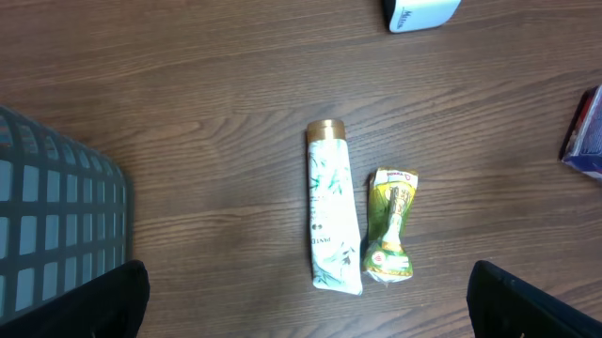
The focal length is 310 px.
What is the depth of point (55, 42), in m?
0.421
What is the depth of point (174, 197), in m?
0.397
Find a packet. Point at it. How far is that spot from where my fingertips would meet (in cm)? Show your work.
Where the fingertips would meet: pixel (299, 278), depth ≈ 9.5 cm
Packet: pixel (393, 183), depth ≈ 36.6 cm
Forward = object depth - fingertip depth = 36.6 - 9.5 = 27.1 cm
Right of the fingertips ≈ 11.0 cm
Down from the fingertips ≈ -1.8 cm
Total distance = sqrt(forward^2 + right^2 + down^2) = sqrt(27.1^2 + 11.0^2 + (-1.8)^2) = 29.3 cm
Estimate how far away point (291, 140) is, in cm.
41.0
